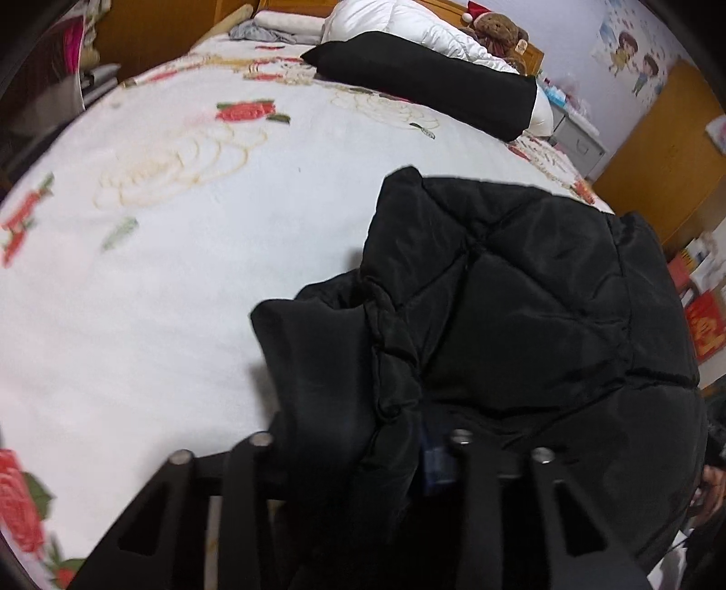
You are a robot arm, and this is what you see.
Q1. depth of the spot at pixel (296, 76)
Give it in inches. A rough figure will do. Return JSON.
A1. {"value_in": 16}

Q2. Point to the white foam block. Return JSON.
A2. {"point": null}

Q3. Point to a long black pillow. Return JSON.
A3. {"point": [431, 76]}

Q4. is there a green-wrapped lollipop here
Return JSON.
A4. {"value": false}

